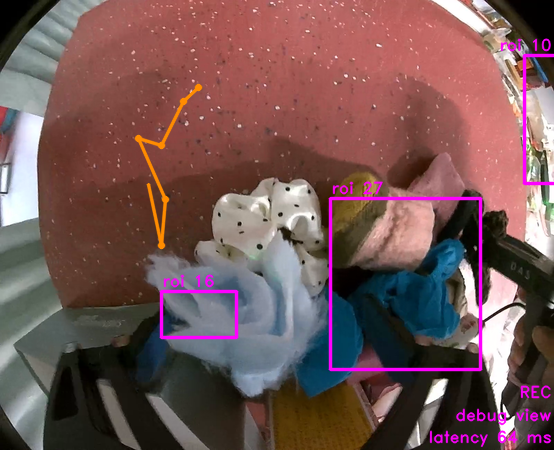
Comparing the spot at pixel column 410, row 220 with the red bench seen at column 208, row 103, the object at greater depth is the red bench seen at column 208, row 103.
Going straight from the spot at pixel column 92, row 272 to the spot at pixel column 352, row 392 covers 241 millimetres.
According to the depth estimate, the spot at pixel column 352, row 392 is 118 millimetres from the camera.
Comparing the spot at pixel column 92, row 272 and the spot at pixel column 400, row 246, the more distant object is the spot at pixel column 92, row 272.
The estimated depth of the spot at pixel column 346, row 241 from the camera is 107 millimetres.
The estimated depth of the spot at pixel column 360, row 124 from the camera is 136 millimetres.
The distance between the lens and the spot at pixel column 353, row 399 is 111 millimetres.
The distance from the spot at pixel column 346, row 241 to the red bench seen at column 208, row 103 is 131 millimetres.
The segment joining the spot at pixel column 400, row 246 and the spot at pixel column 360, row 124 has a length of 97 millimetres.
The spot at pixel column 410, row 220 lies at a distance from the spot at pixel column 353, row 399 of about 127 millimetres.
